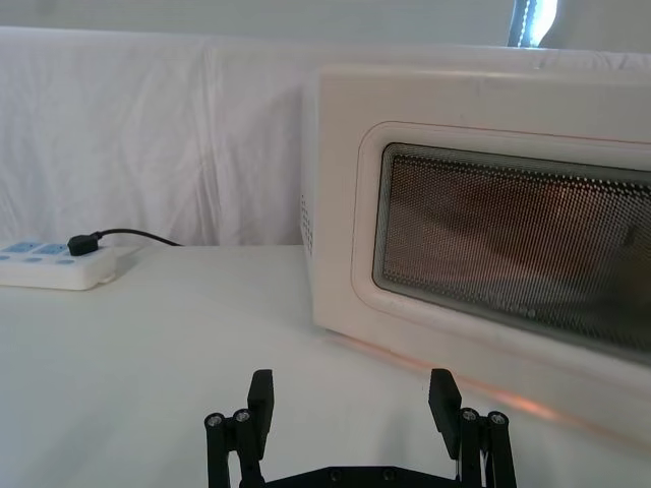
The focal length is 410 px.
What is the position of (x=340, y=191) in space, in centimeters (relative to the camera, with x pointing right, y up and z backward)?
(1.0, 4.4, -34.3)

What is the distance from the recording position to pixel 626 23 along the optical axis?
847 mm

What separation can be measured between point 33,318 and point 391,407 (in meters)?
0.379

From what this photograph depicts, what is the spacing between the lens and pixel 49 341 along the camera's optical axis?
0.385 metres

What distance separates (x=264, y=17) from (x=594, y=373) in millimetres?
829

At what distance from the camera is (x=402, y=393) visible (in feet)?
1.082

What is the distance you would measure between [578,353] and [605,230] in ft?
0.319

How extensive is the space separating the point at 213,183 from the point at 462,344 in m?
0.470

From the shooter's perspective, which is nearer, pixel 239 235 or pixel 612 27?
pixel 239 235

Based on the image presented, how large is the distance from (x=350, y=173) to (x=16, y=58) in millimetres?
556

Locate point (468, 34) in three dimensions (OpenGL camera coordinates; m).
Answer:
(0.296, 0.446, -0.850)

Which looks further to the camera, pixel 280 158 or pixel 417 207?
pixel 280 158

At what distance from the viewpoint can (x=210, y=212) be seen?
672 mm

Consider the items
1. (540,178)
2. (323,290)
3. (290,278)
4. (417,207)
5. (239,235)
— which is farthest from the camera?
(239,235)

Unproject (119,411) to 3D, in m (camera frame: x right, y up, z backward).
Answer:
(-0.159, -0.128, -0.304)

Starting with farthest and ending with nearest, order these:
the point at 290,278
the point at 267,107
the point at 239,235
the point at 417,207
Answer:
1. the point at 239,235
2. the point at 267,107
3. the point at 290,278
4. the point at 417,207

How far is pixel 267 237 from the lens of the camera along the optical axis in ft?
2.289

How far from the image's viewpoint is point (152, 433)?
0.285 meters

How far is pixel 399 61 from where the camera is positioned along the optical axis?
0.612 m

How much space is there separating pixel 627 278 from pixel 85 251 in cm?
56.5

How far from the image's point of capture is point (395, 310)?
0.372 metres

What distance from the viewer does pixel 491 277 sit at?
1.047 ft

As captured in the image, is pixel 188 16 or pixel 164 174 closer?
pixel 164 174
